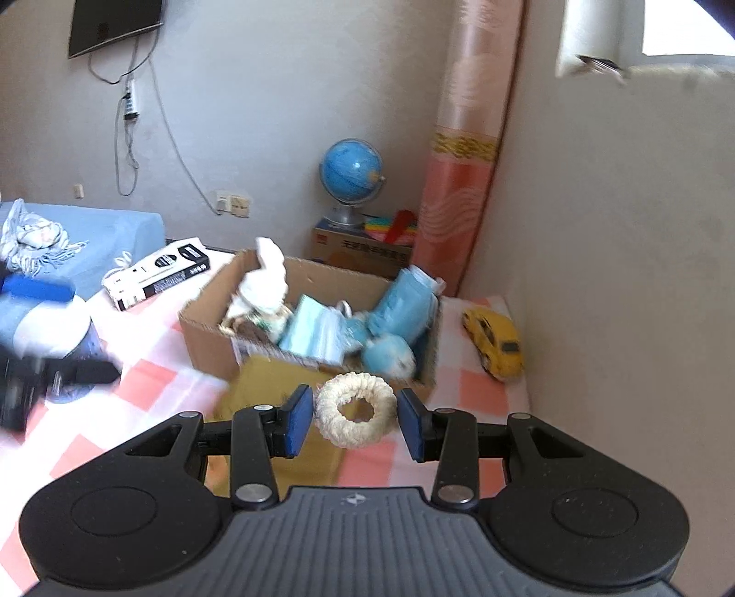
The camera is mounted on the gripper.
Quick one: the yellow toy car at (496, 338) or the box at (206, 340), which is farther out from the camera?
The yellow toy car.
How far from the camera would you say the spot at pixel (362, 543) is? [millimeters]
44 millimeters.
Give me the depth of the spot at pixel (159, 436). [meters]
0.07 meters.
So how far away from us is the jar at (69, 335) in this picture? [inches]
9 inches.
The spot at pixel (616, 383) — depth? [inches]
8 inches.
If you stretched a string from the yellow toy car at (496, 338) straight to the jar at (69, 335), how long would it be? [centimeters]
44 centimeters.
